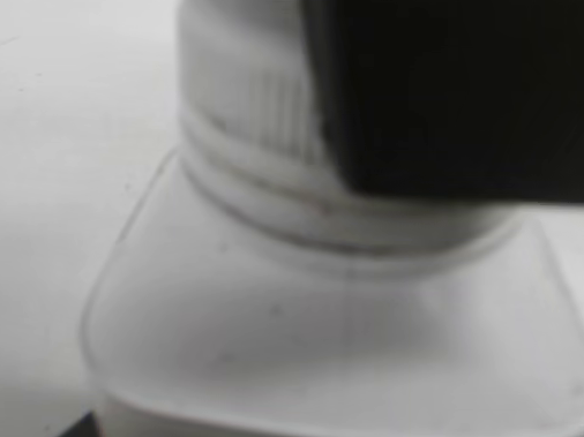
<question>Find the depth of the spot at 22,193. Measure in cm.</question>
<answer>23.3</answer>
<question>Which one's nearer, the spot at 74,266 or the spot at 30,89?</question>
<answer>spot at 74,266</answer>
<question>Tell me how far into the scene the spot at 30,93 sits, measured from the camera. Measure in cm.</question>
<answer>29.8</answer>
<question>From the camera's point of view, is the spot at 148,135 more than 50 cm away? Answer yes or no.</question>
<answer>no</answer>
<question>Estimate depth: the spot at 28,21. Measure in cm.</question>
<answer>37.4</answer>
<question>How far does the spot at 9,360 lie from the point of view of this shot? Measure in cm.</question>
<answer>17.1</answer>
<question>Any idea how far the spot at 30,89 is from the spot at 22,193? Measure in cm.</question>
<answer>9.5</answer>
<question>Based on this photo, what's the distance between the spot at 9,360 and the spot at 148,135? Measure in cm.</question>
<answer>13.4</answer>
